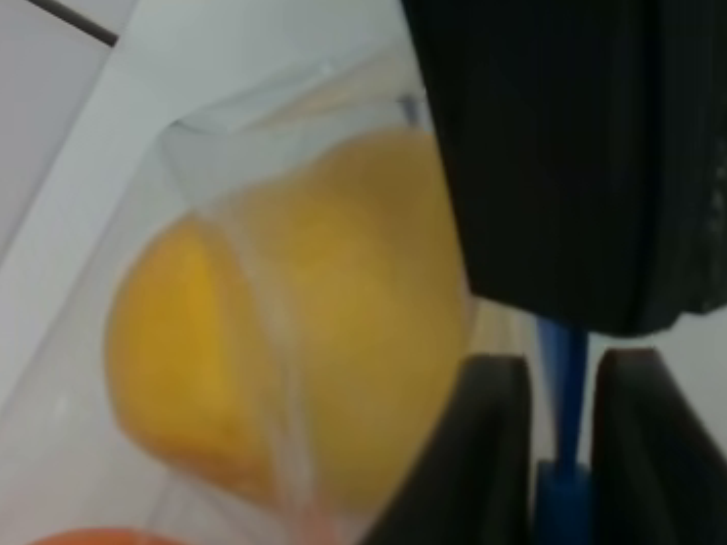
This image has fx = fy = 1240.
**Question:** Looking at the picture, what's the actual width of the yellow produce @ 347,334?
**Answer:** Roughly 7.4cm.

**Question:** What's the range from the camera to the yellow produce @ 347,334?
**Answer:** Roughly 25.3cm.

